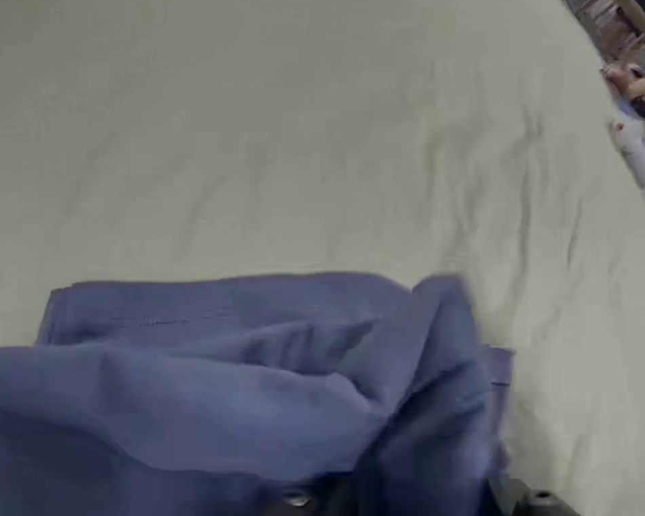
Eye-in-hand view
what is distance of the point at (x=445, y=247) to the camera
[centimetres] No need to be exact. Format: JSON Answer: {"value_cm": 23}
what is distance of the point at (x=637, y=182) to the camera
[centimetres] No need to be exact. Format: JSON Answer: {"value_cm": 44}
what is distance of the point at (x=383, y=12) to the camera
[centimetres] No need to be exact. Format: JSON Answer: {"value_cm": 32}
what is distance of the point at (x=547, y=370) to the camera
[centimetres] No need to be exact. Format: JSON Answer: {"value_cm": 22}
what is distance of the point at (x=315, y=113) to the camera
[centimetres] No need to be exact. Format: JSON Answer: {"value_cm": 23}
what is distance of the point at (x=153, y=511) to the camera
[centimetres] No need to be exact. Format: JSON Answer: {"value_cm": 12}
